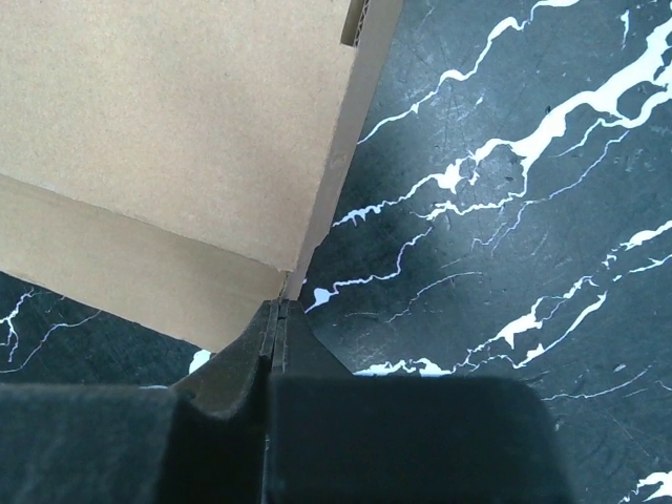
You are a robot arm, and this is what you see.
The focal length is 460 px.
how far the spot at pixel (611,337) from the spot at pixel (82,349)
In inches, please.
9.2 in.
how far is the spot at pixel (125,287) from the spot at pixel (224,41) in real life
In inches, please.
4.4 in.
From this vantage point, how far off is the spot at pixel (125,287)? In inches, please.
7.0 in.
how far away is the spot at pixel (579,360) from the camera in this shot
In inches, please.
7.3 in.
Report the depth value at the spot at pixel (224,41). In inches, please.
4.4 in.
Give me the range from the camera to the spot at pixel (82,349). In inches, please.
8.4 in.
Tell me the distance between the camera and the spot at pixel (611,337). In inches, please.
7.1 in.
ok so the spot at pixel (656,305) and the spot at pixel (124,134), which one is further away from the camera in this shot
The spot at pixel (656,305).
